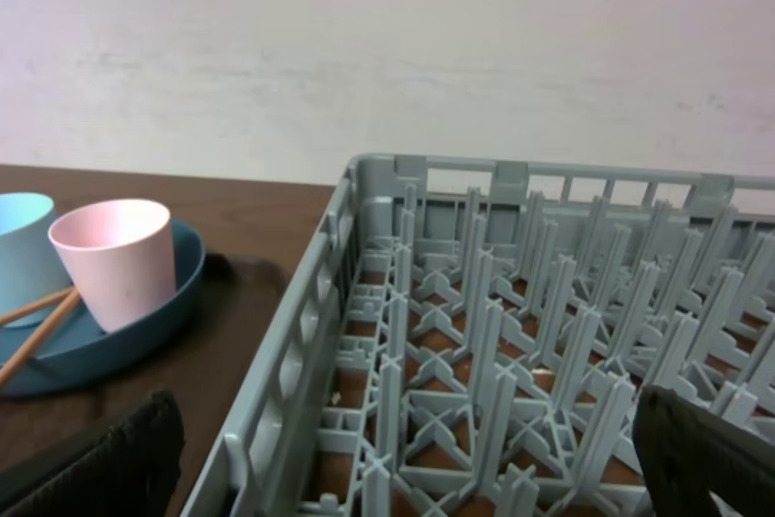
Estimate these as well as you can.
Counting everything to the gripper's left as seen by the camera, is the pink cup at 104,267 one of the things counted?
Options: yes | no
yes
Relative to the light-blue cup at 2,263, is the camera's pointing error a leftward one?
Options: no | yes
no
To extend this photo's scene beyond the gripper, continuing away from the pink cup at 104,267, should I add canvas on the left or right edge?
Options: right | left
right
